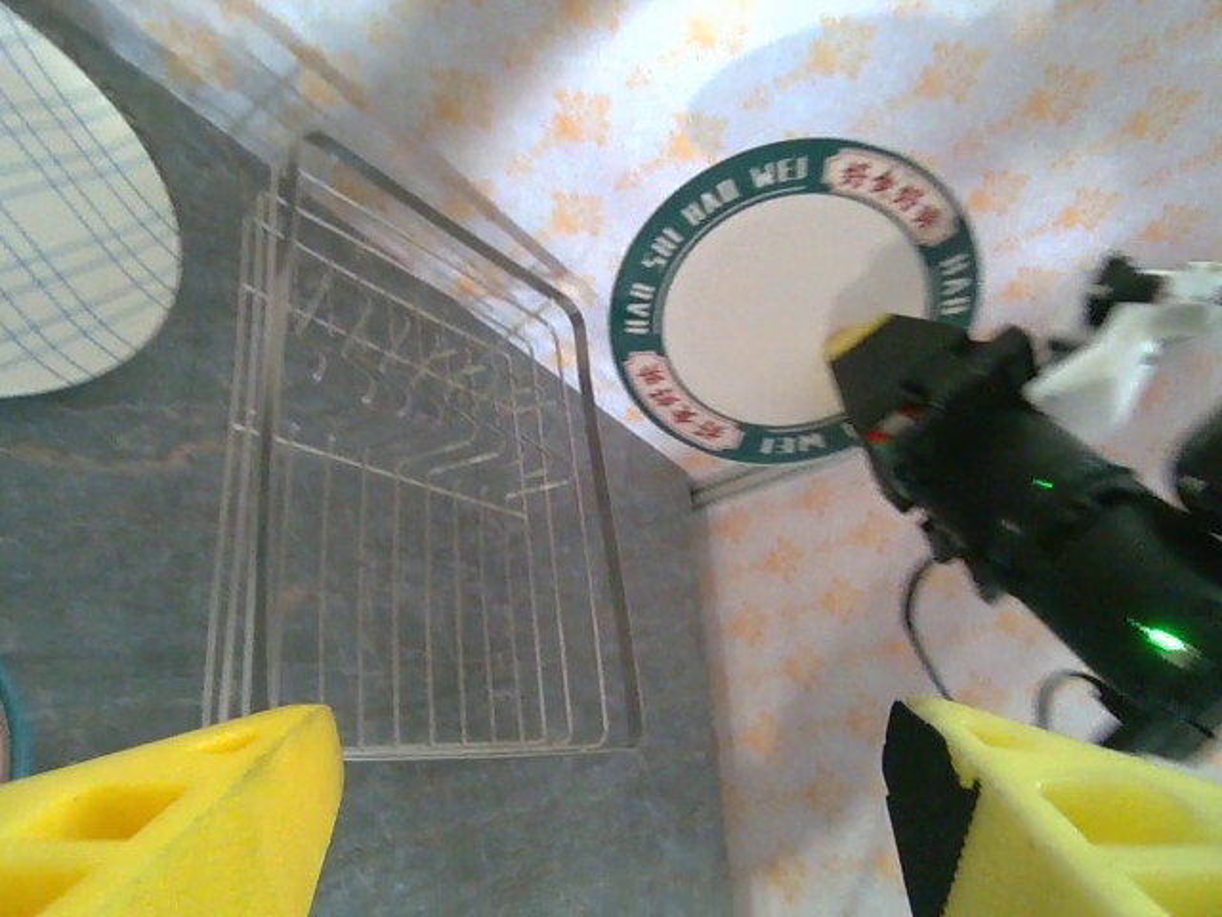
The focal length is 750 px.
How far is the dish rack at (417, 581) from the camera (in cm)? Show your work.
True span ~ 44.4 cm
Edges: (417, 757), (464, 230)
Apparent span = sqrt((464 - 417)**2 + (757 - 230)**2) = 529 px
Distance = focal length * true span / apparent span = 750 * 44.4 / 529 = 62.9 cm
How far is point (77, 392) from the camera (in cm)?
42.4
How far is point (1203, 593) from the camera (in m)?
0.21
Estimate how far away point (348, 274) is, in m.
0.62
